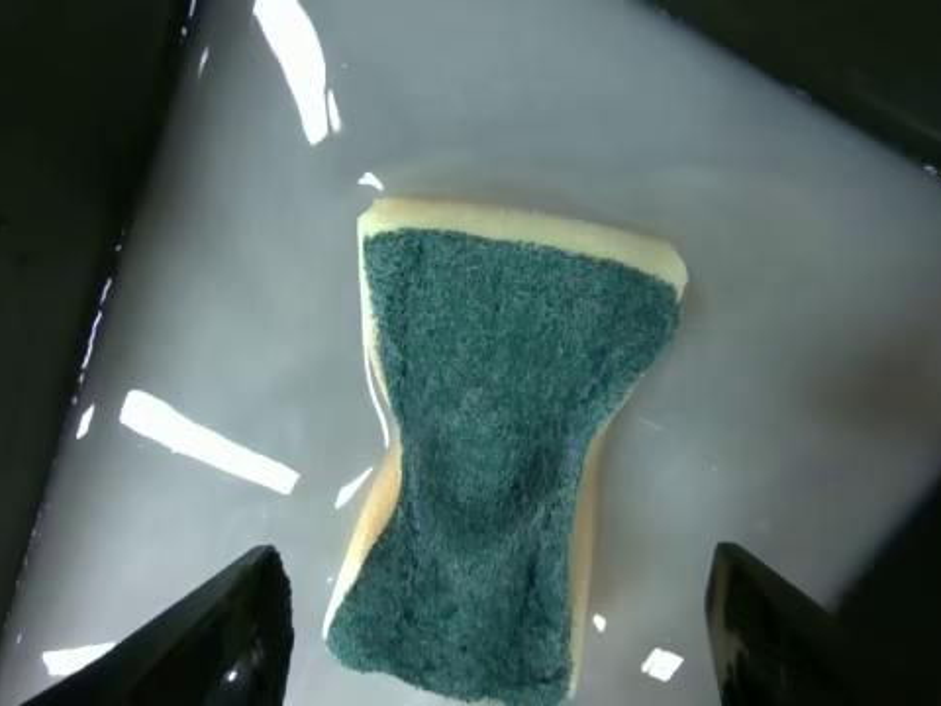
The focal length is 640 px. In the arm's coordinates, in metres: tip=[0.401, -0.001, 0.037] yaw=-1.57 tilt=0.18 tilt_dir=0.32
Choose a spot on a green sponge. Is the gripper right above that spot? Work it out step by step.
Green sponge: pixel (522, 301)
Spot straight below the gripper: (499, 520)
Gap right in the picture: about 0.003 m
Gap up in the picture: about 0.039 m
Picture right, in the arm's axes = (cos(yaw), sin(yaw)) = (cos(-1.57), sin(-1.57)) = (0.001, -1.000)
Picture up, in the arm's axes = (-sin(yaw), cos(yaw)) = (1.000, 0.001)
Move = gap right * picture right + gap up * picture up = 0.003 * (0.001, -1.000) + 0.039 * (1.000, 0.001) = (0.039, -0.003) m
New position = tip + move = (0.401, -0.001) + (0.039, -0.003) = (0.440, -0.004) m
Distance to move = sqrt(0.039^2 + (-0.003)^2) = 0.039 m
Lined up (within 0.02 m)? 0.039 >= 0.02, so no
